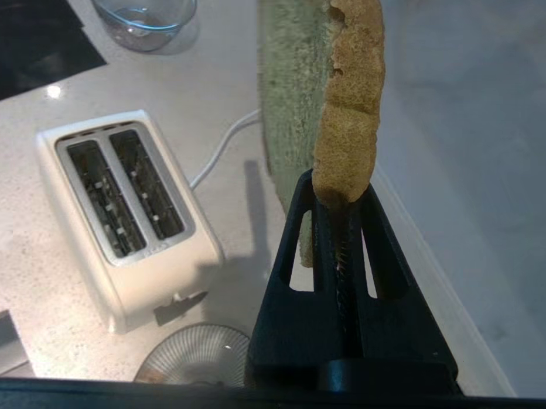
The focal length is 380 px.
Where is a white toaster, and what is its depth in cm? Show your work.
Position in the image: (124, 215)
Opposite edges: (89, 120), (171, 306)
Size in pixels = sqrt((171 - 89)^2 + (306 - 120)^2) = 203 px
Physical size: about 21.6 cm
Depth = focal length * physical size / size in pixels = 380 * 21.6 / 203 = 40.4 cm
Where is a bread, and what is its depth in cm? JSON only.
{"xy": [350, 105], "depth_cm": 8.3}
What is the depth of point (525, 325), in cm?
61.3
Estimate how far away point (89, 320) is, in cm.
47.3
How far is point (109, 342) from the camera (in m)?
0.474
